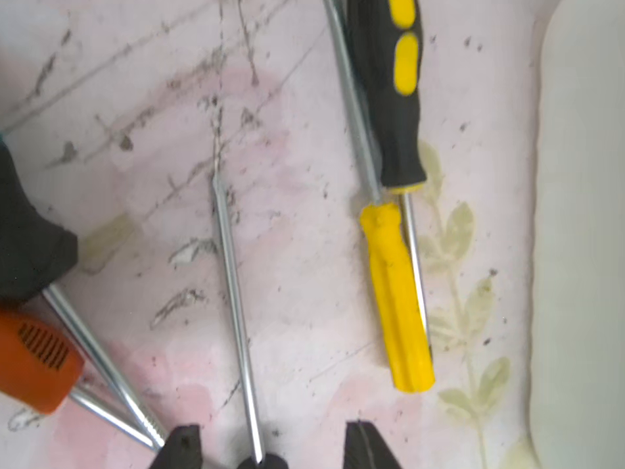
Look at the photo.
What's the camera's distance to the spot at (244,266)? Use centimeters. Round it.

17 centimeters

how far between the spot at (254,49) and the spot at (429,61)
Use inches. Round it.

3 inches

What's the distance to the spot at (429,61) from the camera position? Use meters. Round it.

0.19 meters

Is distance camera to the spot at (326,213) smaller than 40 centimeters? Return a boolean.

true

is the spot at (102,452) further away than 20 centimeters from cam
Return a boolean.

false

